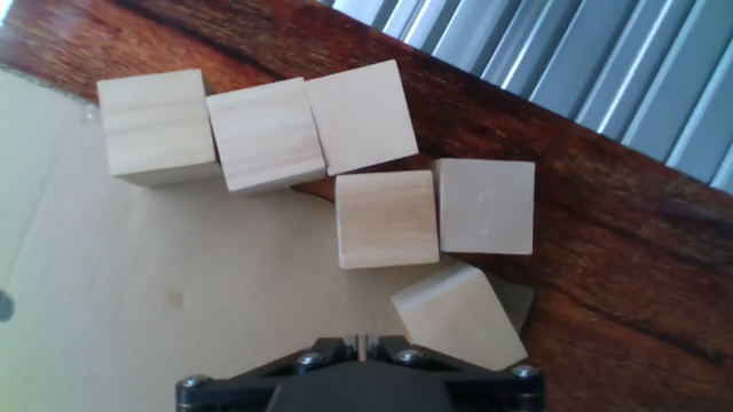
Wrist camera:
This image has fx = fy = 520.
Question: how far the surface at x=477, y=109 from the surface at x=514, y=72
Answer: 3.9 cm

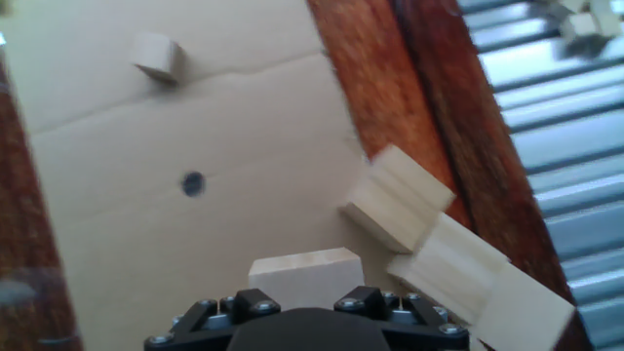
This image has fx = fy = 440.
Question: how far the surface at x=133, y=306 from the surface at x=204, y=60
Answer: 23.0 cm

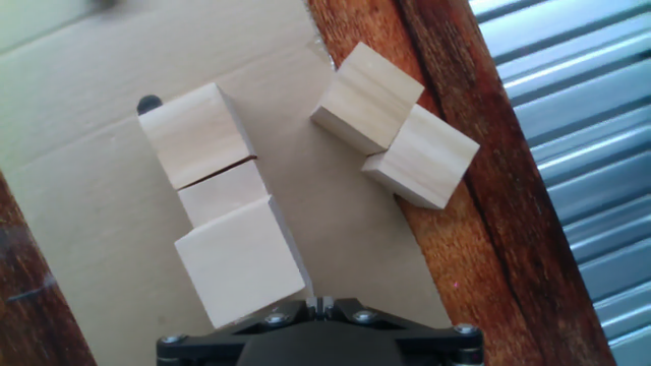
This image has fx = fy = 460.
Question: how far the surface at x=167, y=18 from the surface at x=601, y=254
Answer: 44.0 cm

